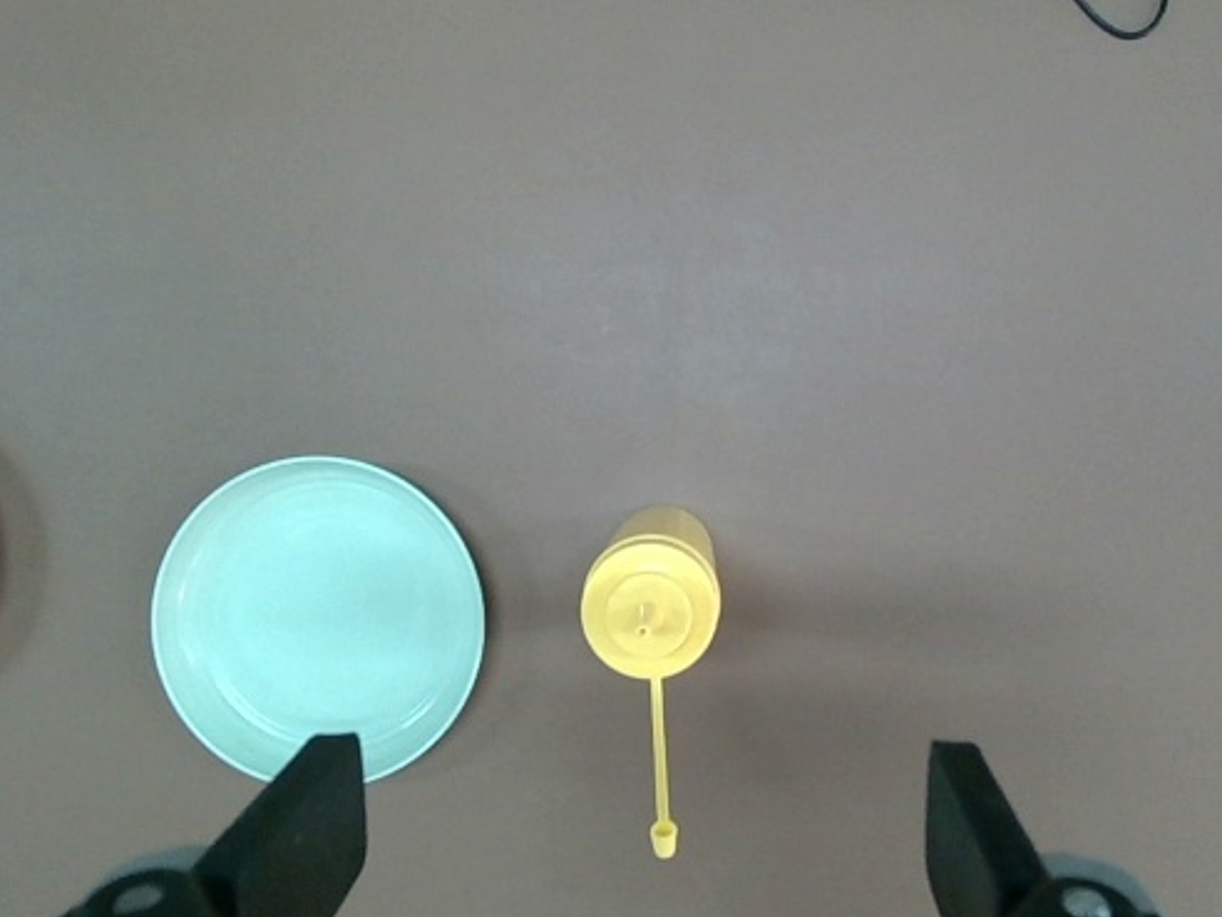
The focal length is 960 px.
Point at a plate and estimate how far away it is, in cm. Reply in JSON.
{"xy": [319, 607], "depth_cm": 58.4}
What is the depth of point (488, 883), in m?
0.591
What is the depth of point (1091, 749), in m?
0.591
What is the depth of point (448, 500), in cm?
59.2
